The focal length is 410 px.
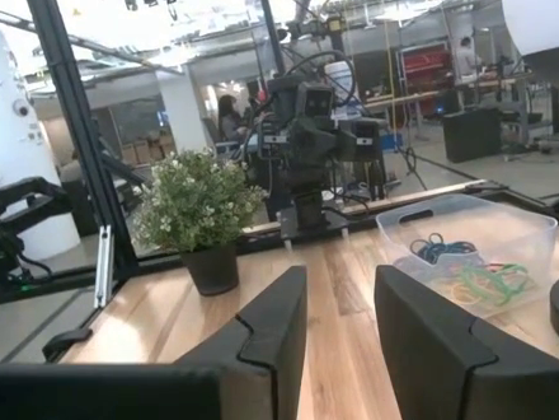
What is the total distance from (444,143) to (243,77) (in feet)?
7.745

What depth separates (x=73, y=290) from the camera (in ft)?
2.692

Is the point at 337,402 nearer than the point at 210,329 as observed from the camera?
Yes

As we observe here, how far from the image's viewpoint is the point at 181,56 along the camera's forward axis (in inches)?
175.73

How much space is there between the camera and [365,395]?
1.174ft

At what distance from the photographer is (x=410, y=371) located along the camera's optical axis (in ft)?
0.261

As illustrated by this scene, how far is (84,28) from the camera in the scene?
13.960 feet

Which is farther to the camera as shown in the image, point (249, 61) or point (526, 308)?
point (249, 61)

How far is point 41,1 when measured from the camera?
67.5cm

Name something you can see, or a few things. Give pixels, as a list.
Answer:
- bands (478, 278)
- bin (466, 251)

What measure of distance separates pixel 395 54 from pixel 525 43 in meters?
4.476

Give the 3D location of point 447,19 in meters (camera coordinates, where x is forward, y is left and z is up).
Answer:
(4.367, -1.826, 2.061)

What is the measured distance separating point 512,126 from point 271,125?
4.717m

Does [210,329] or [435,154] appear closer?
[210,329]

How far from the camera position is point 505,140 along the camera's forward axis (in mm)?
4465

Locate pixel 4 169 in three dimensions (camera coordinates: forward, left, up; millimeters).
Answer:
(3791, 2437, 356)

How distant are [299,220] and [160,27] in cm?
426.4

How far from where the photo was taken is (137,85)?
4.541 meters
